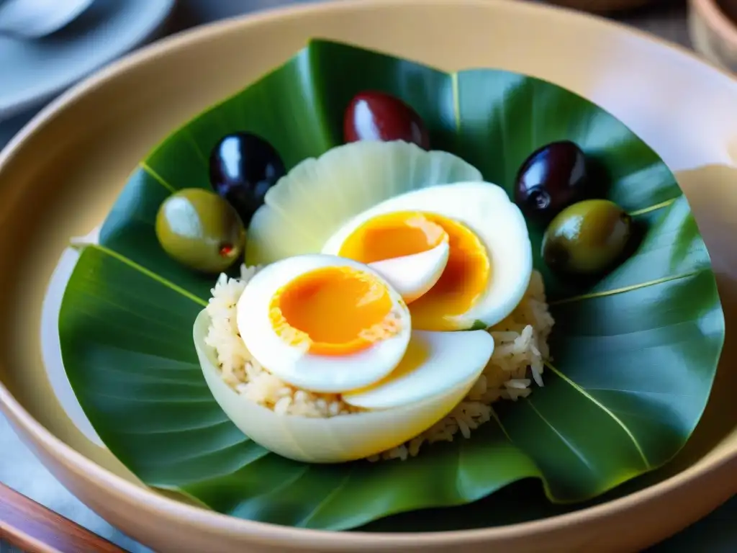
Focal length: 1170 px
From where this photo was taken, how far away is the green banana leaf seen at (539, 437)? 304 mm
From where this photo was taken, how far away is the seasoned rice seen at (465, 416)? 306 mm
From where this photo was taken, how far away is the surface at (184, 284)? 346 mm
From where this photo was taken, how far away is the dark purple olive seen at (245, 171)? 346 mm
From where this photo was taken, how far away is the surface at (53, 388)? 314 mm
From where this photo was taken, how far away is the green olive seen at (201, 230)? 333 mm
